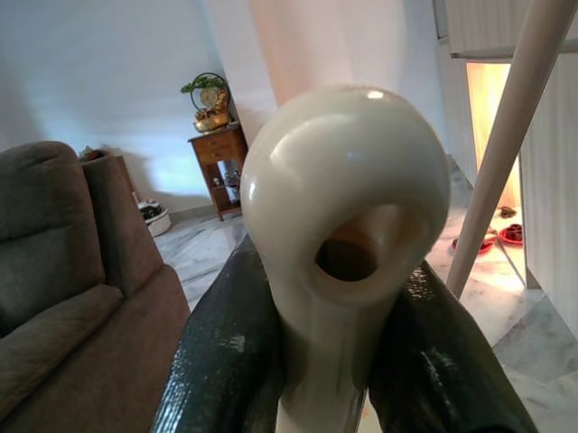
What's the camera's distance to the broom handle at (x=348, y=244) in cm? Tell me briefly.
Roughly 6.0 centimetres.

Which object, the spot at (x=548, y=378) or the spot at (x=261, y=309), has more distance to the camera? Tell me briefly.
Farther: the spot at (x=548, y=378)

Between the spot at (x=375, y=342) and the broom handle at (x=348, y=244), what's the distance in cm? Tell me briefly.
I get 2.0 centimetres.

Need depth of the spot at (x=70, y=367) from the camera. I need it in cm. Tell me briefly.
That's 80.7 centimetres.

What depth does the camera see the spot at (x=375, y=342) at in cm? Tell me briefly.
That's 6.6 centimetres.

